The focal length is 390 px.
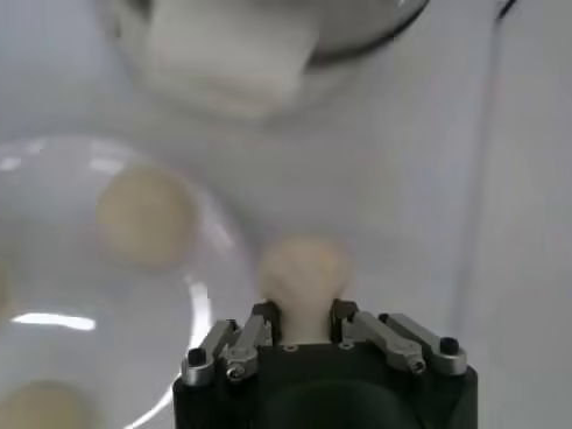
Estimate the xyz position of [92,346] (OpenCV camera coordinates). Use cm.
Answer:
(-17.8, 12.1, 35.1)

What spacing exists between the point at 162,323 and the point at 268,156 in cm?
20.1

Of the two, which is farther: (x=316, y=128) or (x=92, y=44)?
(x=316, y=128)

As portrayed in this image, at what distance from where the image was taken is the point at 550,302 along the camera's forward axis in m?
0.47

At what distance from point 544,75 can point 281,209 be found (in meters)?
0.44

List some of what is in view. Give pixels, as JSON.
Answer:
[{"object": "baozi", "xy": [305, 274]}]

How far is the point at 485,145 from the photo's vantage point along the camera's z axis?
0.51 m

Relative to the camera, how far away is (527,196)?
51.9 cm

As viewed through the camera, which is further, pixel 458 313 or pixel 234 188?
pixel 458 313

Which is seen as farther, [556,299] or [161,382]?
[556,299]

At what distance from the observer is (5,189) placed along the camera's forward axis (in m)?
0.33

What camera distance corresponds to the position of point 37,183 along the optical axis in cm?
34.0

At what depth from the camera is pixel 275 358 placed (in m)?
0.16

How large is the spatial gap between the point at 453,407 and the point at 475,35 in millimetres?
531

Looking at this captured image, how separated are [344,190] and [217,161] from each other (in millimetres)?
146

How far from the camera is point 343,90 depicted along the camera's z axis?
453mm

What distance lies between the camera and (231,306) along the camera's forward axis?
0.39 metres

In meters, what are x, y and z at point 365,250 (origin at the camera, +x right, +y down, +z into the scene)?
(0.091, 0.041, 0.445)
